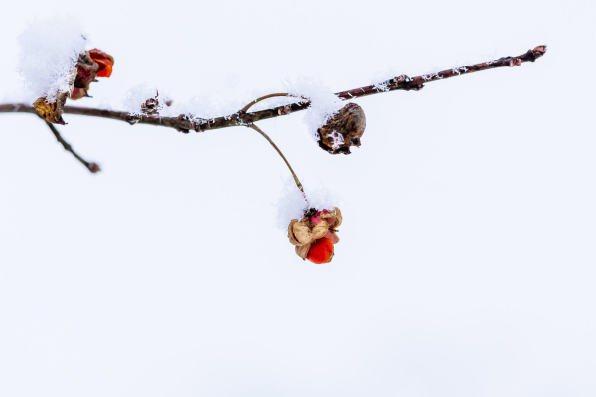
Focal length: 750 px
Along the camera's viewing axis, the curved stem near column 282, row 157 is 126 millimetres out.
From where the picture was taken, the snow-covered fruit near column 76, row 84 is about 121 millimetres away.
The estimated depth of the dried fruit husk near column 343, row 130 from the camera is 115 millimetres.
The spot at column 335, row 106 has a depth from the camera of 113 millimetres.
In camera coordinates, the spot at column 323, row 124 has a depth of 115 millimetres.
From the lens, the spot at column 75, row 38 is about 120 millimetres away.
